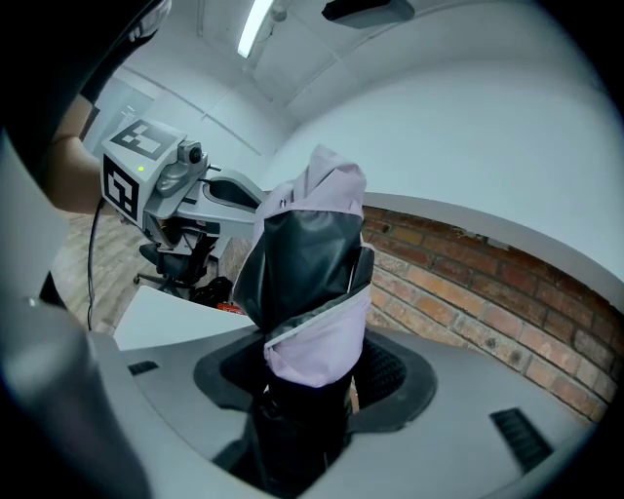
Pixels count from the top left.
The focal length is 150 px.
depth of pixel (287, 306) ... 73 millimetres
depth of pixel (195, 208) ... 114 millimetres
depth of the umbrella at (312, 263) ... 74 millimetres
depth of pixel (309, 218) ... 76 millimetres
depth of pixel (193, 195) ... 119 millimetres
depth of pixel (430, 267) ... 356 millimetres
